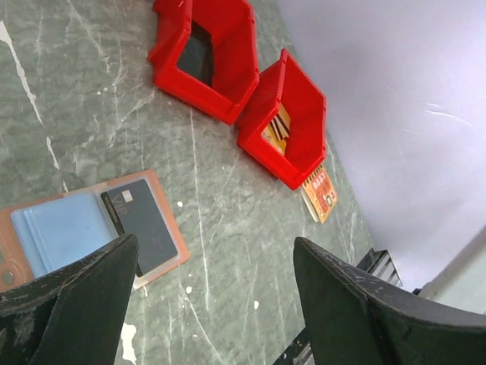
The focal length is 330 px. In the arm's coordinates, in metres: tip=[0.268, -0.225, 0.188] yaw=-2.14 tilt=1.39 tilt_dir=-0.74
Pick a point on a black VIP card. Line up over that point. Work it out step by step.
Black VIP card: pixel (131, 207)
Going straight down, the gripper lands at: (75, 293)
Gap right in the image: about 0.034 m
Gap up in the image: about 0.085 m
Image right, in the arm's axes = (cos(yaw), sin(yaw)) = (cos(-2.14), sin(-2.14)) = (-0.539, -0.842)
Image up, in the arm's axes = (-sin(yaw), cos(yaw)) = (0.842, -0.539)
Move = gap right * image right + gap up * image up = 0.034 * (-0.539, -0.842) + 0.085 * (0.842, -0.539) = (0.053, -0.074) m
Target = tip + move = (0.268, -0.225) + (0.053, -0.074) = (0.321, -0.299) m
Distance to move = sqrt(0.053^2 + (-0.074)^2) = 0.091 m
Already lined up (within 0.02 m)? 0.091 >= 0.02, so no
